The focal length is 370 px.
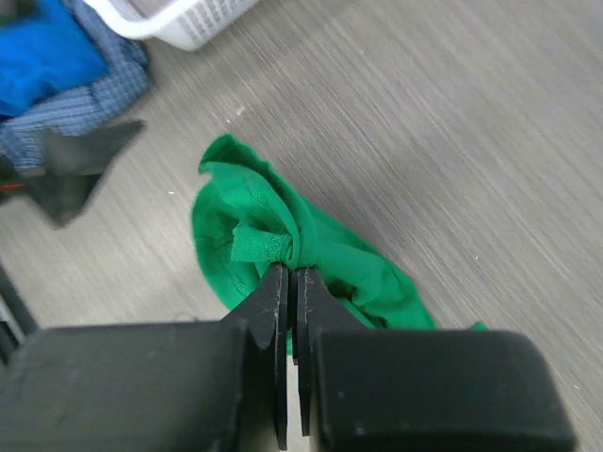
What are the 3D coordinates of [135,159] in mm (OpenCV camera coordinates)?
(-192, -75, 420)

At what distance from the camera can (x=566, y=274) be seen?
361mm

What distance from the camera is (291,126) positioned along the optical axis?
0.402 metres

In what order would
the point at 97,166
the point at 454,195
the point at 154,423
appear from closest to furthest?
the point at 154,423
the point at 97,166
the point at 454,195

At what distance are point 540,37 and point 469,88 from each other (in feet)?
0.286

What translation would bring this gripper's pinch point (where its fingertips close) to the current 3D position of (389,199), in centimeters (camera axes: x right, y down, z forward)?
(9.3, -4.6, 23.6)

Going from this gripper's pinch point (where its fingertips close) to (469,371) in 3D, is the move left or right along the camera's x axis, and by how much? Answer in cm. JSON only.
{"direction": "right", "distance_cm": 1.7}

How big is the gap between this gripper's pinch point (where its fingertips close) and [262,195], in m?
0.035

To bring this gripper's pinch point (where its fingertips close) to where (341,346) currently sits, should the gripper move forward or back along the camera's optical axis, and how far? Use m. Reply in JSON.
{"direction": "back", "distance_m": 0.116}

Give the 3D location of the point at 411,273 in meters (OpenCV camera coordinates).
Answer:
(0.111, 0.049, 0.379)

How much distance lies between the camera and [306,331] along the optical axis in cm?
7.8

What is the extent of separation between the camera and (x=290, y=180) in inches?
15.70

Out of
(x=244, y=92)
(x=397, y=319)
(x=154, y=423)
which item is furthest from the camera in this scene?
(x=244, y=92)

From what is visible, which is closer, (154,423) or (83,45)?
(154,423)

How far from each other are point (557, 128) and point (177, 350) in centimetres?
44.5

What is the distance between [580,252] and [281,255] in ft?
1.177

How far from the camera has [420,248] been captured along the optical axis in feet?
1.244

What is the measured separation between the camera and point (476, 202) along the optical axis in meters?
0.375

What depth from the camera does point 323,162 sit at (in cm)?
39.6

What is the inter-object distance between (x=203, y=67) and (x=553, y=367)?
0.483 meters

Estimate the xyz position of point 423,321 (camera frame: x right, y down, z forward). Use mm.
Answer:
(119, 95, 363)

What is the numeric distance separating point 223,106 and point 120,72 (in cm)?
11.1

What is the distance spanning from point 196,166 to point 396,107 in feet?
0.743

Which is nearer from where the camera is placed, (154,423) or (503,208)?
(154,423)

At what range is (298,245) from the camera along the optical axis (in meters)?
0.142

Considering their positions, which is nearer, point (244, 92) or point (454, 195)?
point (454, 195)

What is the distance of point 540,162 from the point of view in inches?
14.56
